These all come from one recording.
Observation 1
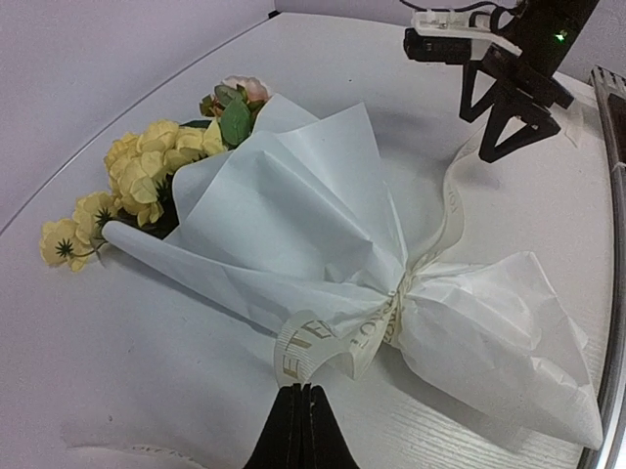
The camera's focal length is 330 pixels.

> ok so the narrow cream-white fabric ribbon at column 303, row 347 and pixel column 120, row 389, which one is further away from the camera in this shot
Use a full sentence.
Ranking the narrow cream-white fabric ribbon at column 303, row 347 and pixel column 120, row 389 by depth, the farther comes out as pixel column 120, row 389.
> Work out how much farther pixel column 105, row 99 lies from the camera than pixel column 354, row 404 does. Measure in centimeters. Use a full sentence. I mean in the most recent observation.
Taking pixel column 354, row 404 as the reference, pixel column 105, row 99 is farther away by 26.7 centimeters.
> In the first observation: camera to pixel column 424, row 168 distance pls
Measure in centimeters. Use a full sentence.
The distance between the lens and pixel column 424, row 168 is 32.7 centimeters.
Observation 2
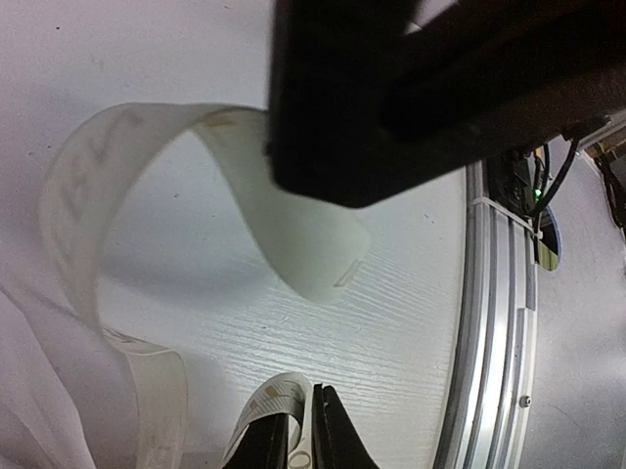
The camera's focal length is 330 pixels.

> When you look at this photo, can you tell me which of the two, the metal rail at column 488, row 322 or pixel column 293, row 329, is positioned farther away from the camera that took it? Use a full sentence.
Of the pair the metal rail at column 488, row 322 and pixel column 293, row 329, the one farther out is the metal rail at column 488, row 322.
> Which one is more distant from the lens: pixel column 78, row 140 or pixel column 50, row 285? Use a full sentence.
Checking pixel column 78, row 140 against pixel column 50, row 285, the farther from the camera turns out to be pixel column 78, row 140.
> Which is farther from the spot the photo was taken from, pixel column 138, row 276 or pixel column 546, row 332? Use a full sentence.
Out of pixel column 138, row 276 and pixel column 546, row 332, the one further from the camera is pixel column 546, row 332.
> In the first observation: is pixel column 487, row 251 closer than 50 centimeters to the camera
Yes.
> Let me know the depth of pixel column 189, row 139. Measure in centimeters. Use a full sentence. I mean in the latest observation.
As far as I can tell, pixel column 189, row 139 is 19.6 centimeters from the camera.
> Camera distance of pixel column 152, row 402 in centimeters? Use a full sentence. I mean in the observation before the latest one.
The range from the camera to pixel column 152, row 402 is 21.7 centimeters.
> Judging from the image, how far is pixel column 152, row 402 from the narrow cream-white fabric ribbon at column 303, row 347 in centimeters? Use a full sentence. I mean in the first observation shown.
The distance of pixel column 152, row 402 from the narrow cream-white fabric ribbon at column 303, row 347 is about 19.0 centimeters.
